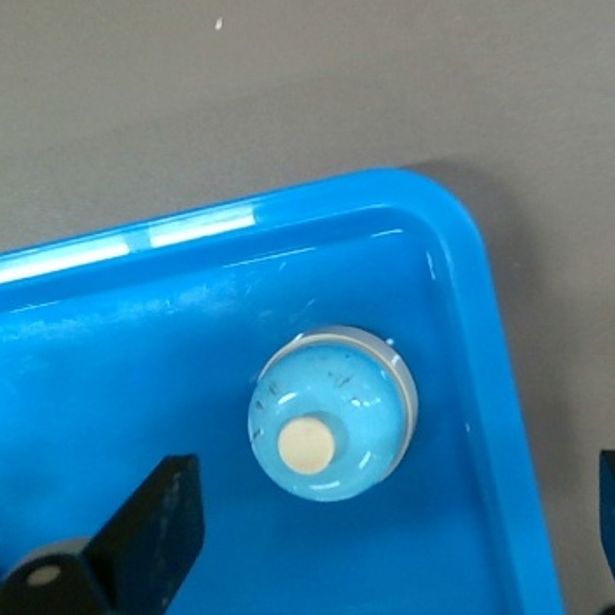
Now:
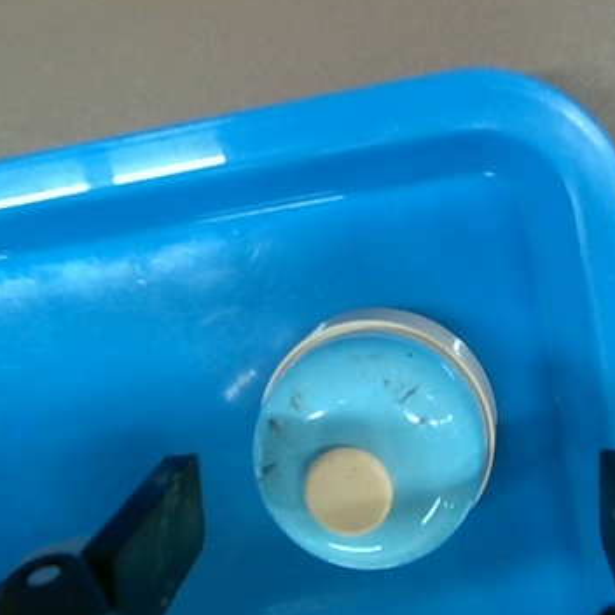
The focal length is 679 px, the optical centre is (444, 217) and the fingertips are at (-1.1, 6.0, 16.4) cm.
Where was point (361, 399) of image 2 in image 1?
[314, 385]
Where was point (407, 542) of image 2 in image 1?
[349, 481]
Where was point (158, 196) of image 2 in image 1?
[179, 255]
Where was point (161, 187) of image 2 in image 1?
[181, 250]
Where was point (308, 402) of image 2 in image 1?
[281, 389]
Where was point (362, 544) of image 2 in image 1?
[317, 482]
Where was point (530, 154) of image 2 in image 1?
[422, 223]
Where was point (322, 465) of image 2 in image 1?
[289, 430]
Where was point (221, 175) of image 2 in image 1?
[220, 241]
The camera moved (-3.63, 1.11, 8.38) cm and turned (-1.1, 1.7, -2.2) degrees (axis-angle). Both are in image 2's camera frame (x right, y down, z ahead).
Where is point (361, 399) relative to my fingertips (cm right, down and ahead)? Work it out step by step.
Match in image 1: (314, 385)
Lens distortion: small
Without the rotation = (314, 385) rotated by (1.1, -1.7, 2.2) degrees = (287, 367)
Disparity in x = 287 - 361 = -74 px
Pixels from centre = 287 - 444 = -157 px
Depth = (focal length * move right - pixels from centre * move ahead) / disparity = (679 * (-3.63) - (-157) * 8.38) / (-74) = (-2464.77 - (-1315.66)) / (-74) = -1149.11 / (-74) = 15.5 cm
Right of the camera = (x - centre x) * depth / focal length = (361 - 444) * 15.5 / 679 = -1.9 cm
Down from the camera = (y - centre y) * depth / focal length = (399 - 217) * 15.5 / 679 = 4.2 cm
Offset = (right, down, depth) - fingertips = (-1.9, 4.2, 15.5) - (-1.1, 6.0, 16.4) = (-0.8, -1.8, -0.9) cm
Would the fingertips close on that exact spot? no
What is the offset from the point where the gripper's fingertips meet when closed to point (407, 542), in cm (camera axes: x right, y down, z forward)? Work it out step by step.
Match in image 1: (349, 481)
Lens distortion: small
Without the rotation = (349, 481) rotated by (1.1, -1.7, 2.2) degrees = (319, 463)
Disparity in x = 319 - 407 = -88 px
Pixels from centre = 319 - 444 = -125 px
Depth = (focal length * move right - pixels from centre * move ahead) / disparity = (679 * (-3.63) - (-125) * 8.38) / (-88) = (-2464.77 - (-1047.5)) / (-88) = -1417.27 / (-88) = 16.1 cm
Right of the camera = (x - centre x) * depth / focal length = (407 - 444) * 16.1 / 679 = -0.9 cm
Down from the camera = (y - centre y) * depth / focal length = (542 - 217) * 16.1 / 679 = 7.7 cm
Offset = (right, down, depth) - fingertips = (-0.9, 7.7, 16.1) - (-1.1, 6.0, 16.4) = (0.2, 1.7, -0.3) cm
Would the fingertips close on that exact spot? maybe
